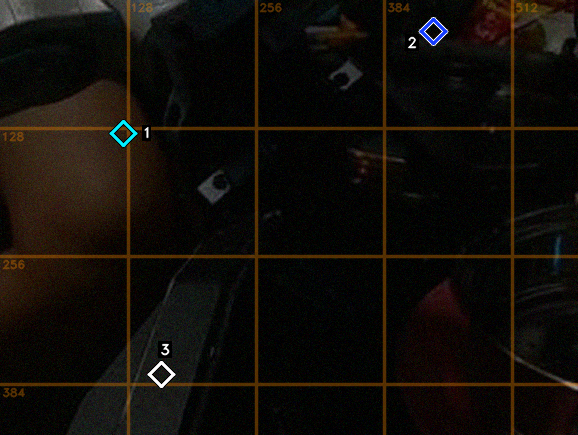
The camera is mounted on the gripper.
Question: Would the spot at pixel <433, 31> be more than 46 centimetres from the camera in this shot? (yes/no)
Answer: Yes

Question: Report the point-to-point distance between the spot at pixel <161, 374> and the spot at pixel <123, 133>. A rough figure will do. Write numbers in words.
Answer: Sixty centimetres

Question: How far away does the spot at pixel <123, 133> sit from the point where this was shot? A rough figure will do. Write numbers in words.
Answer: Sixty-six centimetres

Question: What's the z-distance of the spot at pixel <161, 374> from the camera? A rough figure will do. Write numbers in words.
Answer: Eight centimetres

